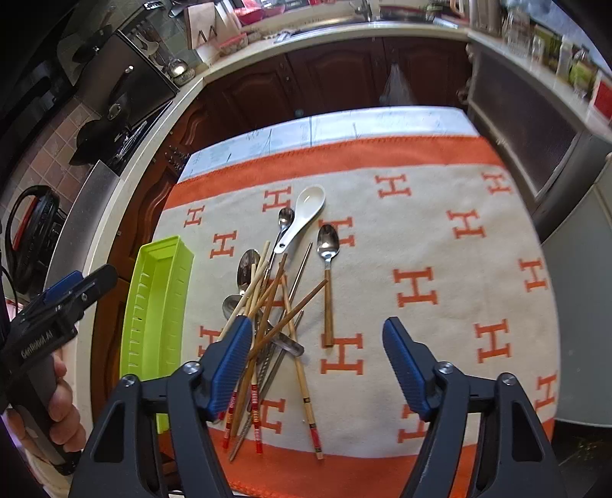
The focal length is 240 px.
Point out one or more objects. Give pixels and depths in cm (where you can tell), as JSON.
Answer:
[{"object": "white ceramic spoon", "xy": [302, 215], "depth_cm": 31.6}, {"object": "appliance", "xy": [536, 153]}, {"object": "stove", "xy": [122, 142]}, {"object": "orange-and-cream cloth", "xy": [421, 230], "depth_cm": 27.2}, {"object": "wood-handled spoon", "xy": [328, 280], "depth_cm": 26.7}, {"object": "empty lime-green tray", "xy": [159, 307]}]

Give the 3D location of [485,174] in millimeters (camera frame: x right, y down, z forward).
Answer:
(264, -138, 277)

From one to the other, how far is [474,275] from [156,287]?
1.609 feet

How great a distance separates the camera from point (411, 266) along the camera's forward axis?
258mm

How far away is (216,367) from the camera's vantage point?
0.07 meters

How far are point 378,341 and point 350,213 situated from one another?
0.551 ft

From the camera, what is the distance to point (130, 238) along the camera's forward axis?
43.8 centimetres

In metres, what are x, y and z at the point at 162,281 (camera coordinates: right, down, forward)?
(-0.274, 0.032, 0.352)

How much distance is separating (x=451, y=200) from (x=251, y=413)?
0.38 m

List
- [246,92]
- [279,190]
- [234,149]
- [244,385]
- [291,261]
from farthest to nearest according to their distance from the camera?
[246,92] → [234,149] → [279,190] → [291,261] → [244,385]

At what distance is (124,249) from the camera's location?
42.0 cm

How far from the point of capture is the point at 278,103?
0.81 m

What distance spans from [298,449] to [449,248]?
294mm

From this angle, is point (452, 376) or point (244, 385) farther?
point (244, 385)

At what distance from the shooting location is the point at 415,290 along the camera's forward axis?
9.68 inches

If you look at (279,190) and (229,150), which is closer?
(279,190)

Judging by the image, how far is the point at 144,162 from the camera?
0.45 m

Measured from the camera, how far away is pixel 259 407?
0.763 feet
